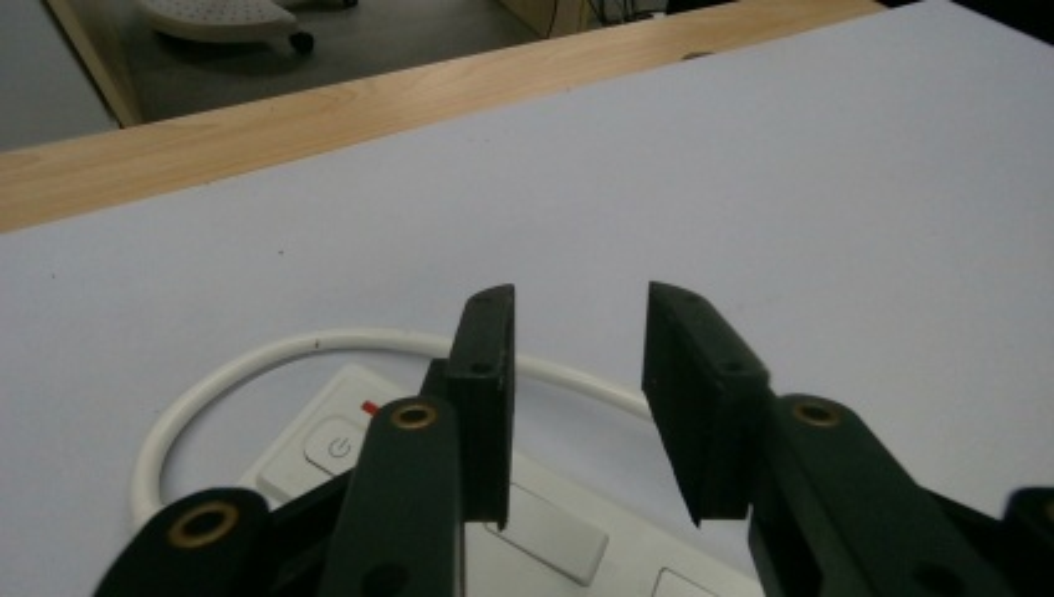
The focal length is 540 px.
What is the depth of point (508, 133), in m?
0.29
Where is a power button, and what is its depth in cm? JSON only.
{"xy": [334, 441], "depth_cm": 14.6}
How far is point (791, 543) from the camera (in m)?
0.07
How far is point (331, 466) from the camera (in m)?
0.14
